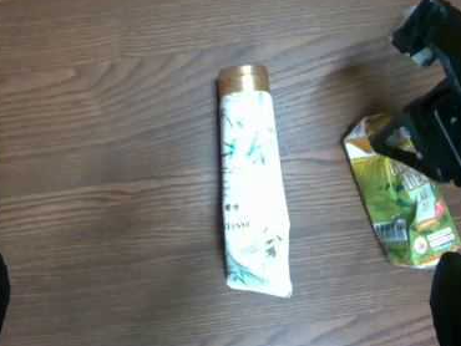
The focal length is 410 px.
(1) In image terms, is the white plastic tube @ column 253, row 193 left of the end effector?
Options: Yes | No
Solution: No
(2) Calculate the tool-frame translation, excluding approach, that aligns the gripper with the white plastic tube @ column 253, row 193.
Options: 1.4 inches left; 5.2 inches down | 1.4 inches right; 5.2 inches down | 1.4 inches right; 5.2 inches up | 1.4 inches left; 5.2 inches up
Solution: 1.4 inches right; 5.2 inches down
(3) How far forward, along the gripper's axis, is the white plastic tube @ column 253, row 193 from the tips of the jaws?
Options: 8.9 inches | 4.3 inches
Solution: 8.9 inches
